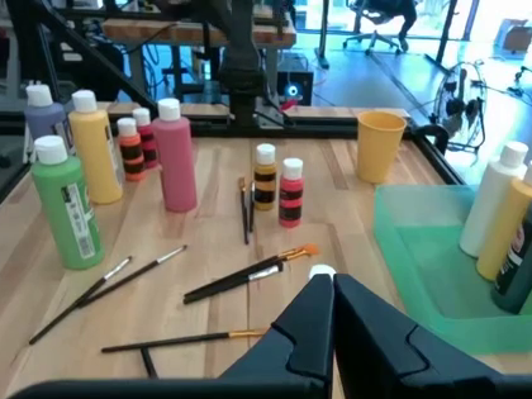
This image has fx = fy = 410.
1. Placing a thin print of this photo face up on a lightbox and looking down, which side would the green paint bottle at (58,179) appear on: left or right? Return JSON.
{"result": "left"}
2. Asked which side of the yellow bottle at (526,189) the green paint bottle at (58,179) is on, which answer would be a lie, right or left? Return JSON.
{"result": "right"}
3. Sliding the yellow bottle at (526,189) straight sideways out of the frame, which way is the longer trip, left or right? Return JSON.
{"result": "left"}
